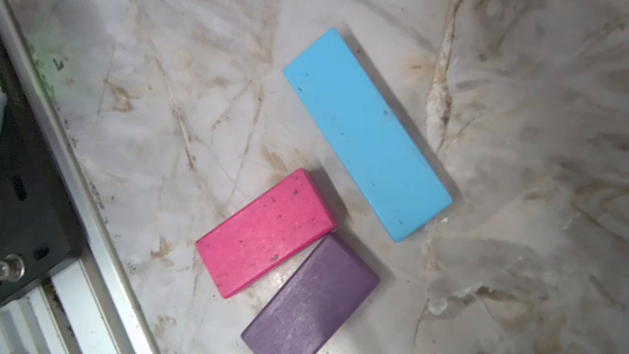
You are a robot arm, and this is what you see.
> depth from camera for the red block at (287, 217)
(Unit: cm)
About 14.6 cm.
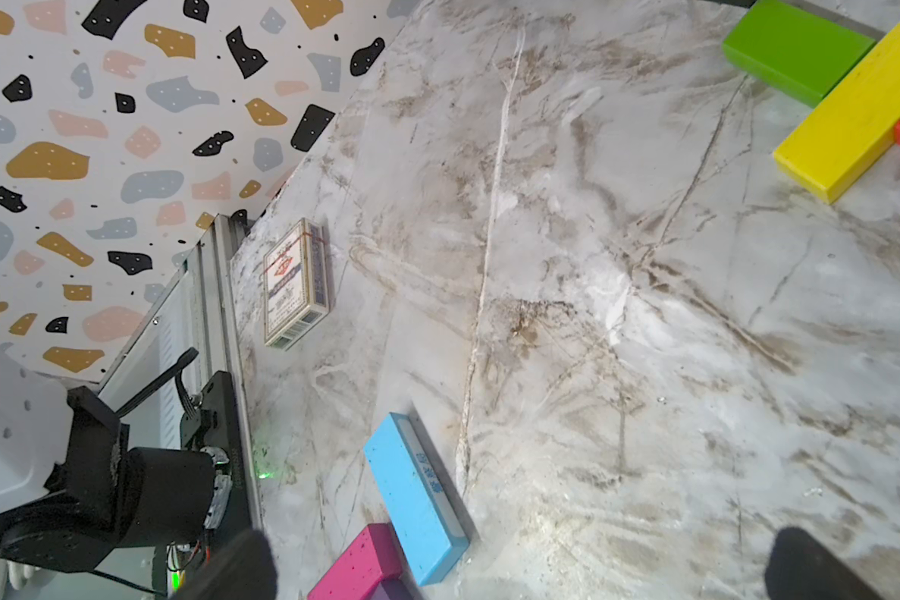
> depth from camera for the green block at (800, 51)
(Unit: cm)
About 22.7 cm.
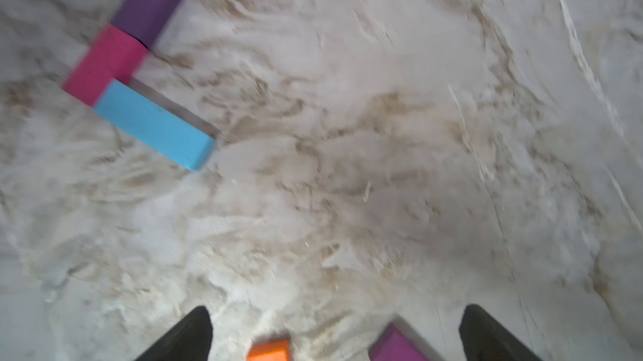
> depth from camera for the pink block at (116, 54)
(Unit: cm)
About 20.4 cm.
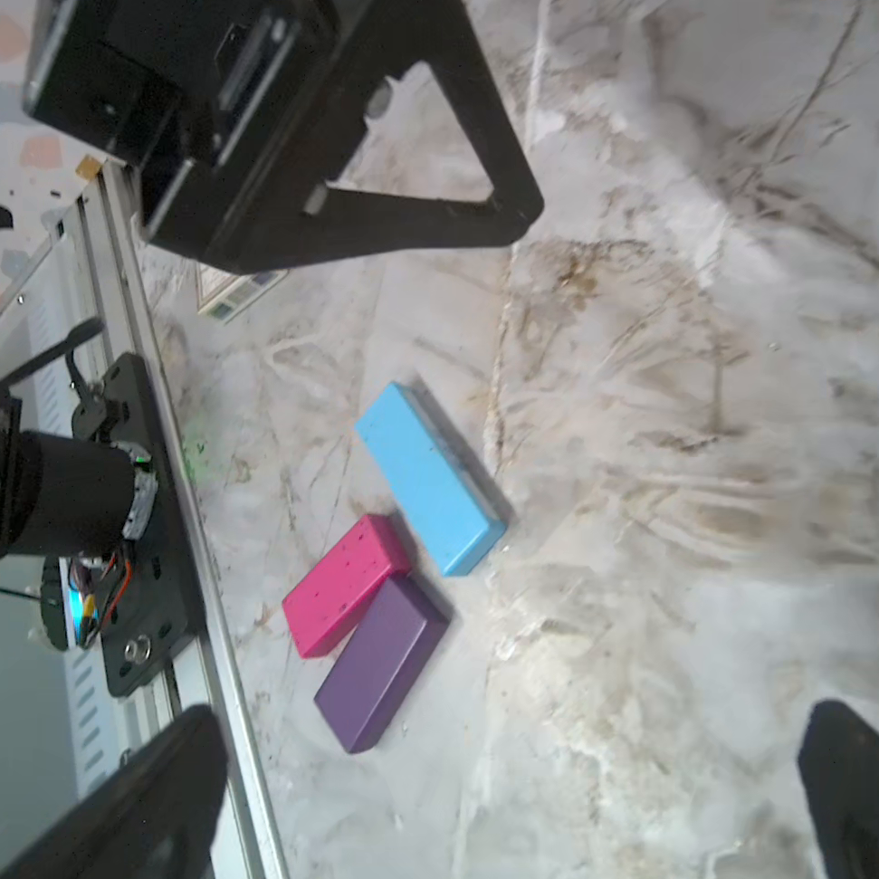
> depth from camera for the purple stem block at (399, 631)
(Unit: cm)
About 24.7 cm.
